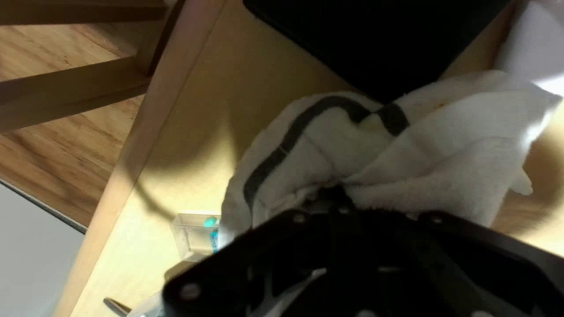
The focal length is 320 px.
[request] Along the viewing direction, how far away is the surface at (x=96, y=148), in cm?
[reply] 138.2
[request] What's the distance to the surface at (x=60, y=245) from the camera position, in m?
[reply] 1.584
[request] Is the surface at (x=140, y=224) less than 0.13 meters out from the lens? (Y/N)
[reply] N
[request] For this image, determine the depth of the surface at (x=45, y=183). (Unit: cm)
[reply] 155.4
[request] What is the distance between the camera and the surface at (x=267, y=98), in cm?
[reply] 21.8
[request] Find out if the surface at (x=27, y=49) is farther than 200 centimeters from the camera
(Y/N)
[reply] N
